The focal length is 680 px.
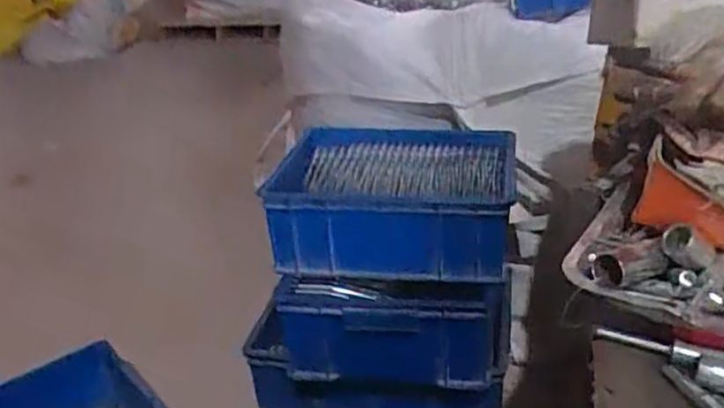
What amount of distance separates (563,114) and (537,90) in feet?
0.21

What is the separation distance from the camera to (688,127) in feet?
1.88

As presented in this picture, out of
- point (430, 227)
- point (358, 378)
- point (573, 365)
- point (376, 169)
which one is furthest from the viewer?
point (573, 365)

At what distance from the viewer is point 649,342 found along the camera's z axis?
0.53 metres

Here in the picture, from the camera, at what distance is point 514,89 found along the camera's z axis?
105.6 centimetres

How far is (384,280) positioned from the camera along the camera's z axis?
0.92m

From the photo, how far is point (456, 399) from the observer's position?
969 millimetres

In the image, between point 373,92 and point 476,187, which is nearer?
point 476,187

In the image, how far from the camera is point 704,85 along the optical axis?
545 mm

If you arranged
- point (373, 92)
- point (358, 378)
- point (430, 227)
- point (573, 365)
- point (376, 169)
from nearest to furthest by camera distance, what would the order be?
point (430, 227) → point (358, 378) → point (376, 169) → point (373, 92) → point (573, 365)

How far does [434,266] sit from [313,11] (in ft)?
2.25

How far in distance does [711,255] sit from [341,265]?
1.665ft

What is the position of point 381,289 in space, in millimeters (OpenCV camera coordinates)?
(26, 116, 923)

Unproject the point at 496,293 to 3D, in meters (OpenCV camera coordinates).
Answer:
(0.178, 0.119, 0.900)

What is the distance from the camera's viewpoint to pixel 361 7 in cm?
121.8

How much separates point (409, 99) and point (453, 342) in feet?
1.43

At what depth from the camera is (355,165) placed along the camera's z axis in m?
1.08

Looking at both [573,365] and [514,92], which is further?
[573,365]

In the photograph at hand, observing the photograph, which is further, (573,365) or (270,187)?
(573,365)

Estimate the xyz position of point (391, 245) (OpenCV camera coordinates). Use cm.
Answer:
(3.8, 5.4, 89.3)

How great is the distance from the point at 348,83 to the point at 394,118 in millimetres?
120

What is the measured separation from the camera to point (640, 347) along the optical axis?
20.91 inches

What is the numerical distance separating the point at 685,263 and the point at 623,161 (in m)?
0.17
